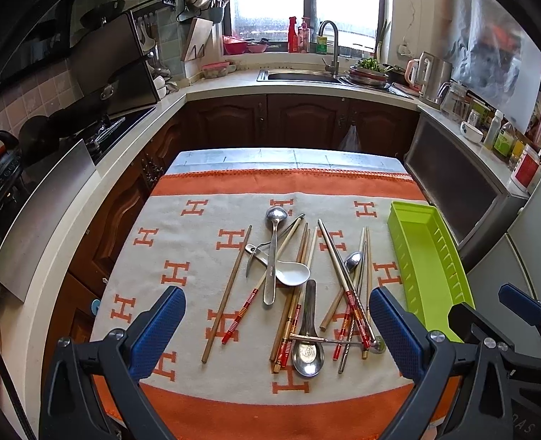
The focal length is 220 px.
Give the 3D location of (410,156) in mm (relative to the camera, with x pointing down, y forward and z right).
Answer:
(-331, 923, 714)

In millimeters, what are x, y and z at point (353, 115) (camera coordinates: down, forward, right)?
(-478, 870, 378)

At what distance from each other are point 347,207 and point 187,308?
1.138ft

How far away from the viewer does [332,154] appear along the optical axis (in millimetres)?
575

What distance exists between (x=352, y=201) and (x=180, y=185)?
388mm

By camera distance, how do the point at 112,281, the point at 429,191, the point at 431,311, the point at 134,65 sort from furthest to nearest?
the point at 429,191 > the point at 134,65 > the point at 112,281 > the point at 431,311

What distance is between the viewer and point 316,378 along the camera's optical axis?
0.711ft

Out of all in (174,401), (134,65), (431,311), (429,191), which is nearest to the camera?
(174,401)

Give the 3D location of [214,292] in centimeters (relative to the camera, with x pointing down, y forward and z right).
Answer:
(10.6, 30.5, -8.4)

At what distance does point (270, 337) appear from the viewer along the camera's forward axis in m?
0.259

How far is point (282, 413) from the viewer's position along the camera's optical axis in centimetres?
18.6

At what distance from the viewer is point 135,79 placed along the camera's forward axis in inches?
24.15

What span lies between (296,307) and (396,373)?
0.178m

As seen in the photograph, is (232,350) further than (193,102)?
No

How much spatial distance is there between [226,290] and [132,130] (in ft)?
1.853

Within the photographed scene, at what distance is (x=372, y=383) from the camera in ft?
0.664

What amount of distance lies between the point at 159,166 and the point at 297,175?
47.2 cm

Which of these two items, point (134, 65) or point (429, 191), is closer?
point (134, 65)

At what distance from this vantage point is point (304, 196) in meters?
0.444

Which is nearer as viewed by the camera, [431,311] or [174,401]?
[174,401]

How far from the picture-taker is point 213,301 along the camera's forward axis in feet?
0.968

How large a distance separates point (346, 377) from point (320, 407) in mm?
52

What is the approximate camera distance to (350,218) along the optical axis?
0.404m
